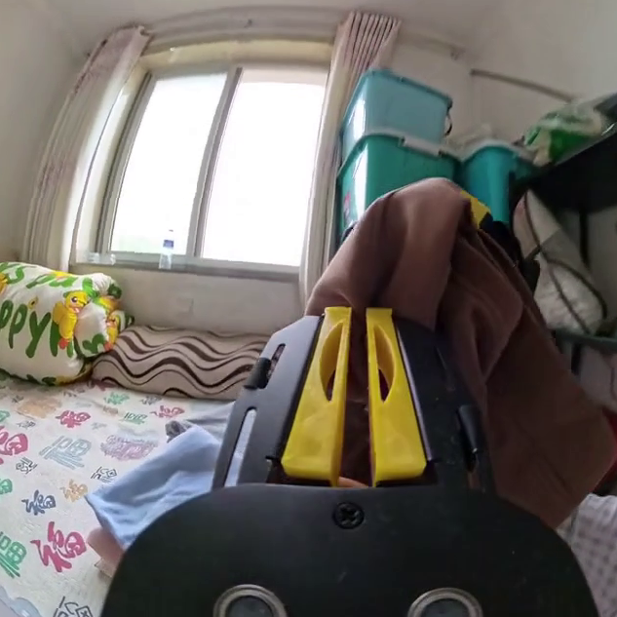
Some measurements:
In terms of distance from the camera, does pixel (196, 314) exceed pixel (510, 164)? True or false? -> true
does pixel (152, 307) exceed 63 centimetres in distance from the camera
True or false? -> true
Distance from pixel (510, 164) to pixel (337, 164) (centimeters)? -> 76.4 centimetres
i need the depth for pixel (212, 72)
In centimeters, please. -> 149.1 centimetres
From the camera, how far is pixel (337, 164) (centimeters)? -> 116.6 centimetres
Give me the range from the camera to pixel (582, 230). In centimeters, please. -> 68.4 centimetres
